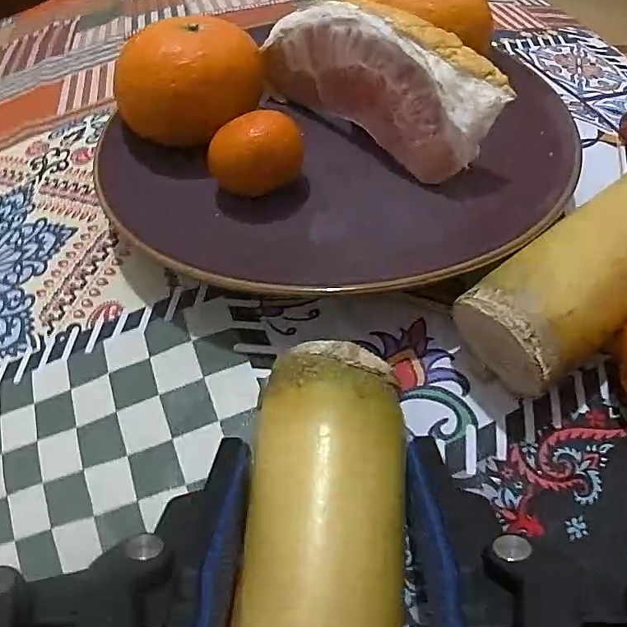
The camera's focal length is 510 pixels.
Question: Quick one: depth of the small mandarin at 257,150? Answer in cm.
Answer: 15.9 centimetres.

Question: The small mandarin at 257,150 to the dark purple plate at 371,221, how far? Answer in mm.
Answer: 45 millimetres.

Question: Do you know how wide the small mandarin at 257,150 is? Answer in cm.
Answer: 3.4 centimetres.

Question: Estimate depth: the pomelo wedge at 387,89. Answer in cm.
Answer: 16.7 centimetres.

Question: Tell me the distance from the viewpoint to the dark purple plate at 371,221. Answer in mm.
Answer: 170 millimetres.

